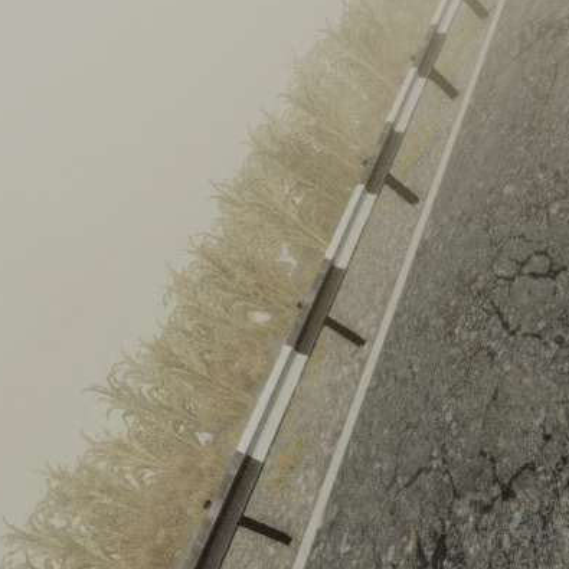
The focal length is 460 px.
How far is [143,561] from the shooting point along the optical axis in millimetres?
6437

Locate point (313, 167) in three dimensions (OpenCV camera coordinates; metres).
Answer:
(0.49, -1.99, 7.54)

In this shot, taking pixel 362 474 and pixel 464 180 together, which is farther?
pixel 464 180

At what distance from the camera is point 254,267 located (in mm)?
6697

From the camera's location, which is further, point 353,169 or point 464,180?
point 353,169

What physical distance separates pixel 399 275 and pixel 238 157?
73.1ft

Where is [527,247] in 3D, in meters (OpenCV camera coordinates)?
(1.98, -0.32, 3.66)

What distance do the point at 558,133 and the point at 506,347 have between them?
7.01 ft

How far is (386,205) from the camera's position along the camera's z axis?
6576 millimetres

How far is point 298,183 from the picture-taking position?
742 cm

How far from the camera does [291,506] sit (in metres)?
4.92

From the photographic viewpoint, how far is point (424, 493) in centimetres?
341

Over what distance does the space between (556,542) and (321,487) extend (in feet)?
7.43

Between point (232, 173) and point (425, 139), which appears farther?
point (232, 173)

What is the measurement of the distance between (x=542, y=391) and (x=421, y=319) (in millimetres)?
1494

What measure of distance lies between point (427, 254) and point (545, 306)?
1703 millimetres

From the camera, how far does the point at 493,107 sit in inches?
204

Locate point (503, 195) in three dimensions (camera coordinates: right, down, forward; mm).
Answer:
(2089, -865, 4232)

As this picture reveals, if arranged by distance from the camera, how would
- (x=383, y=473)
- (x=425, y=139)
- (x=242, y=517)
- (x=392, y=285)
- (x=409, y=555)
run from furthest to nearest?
(x=425, y=139) → (x=392, y=285) → (x=242, y=517) → (x=383, y=473) → (x=409, y=555)

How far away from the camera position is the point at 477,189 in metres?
4.63

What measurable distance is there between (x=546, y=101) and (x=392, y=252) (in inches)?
93.5

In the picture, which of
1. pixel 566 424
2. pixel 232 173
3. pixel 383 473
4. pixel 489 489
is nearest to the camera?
pixel 566 424
